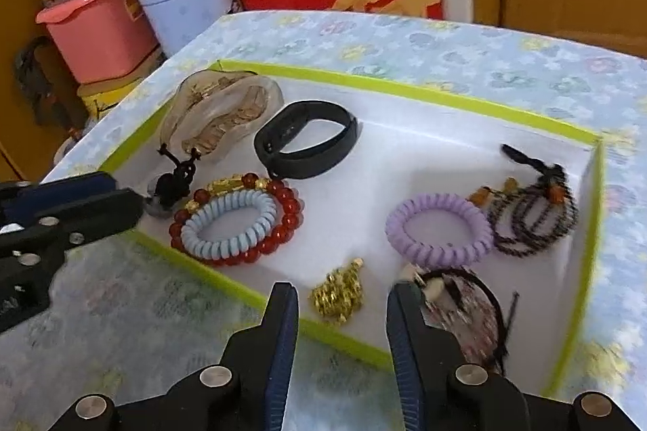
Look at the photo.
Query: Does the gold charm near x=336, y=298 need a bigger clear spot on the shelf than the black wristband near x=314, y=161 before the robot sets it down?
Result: No
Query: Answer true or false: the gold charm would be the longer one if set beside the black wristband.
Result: False
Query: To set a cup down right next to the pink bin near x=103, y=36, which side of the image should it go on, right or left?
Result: Left
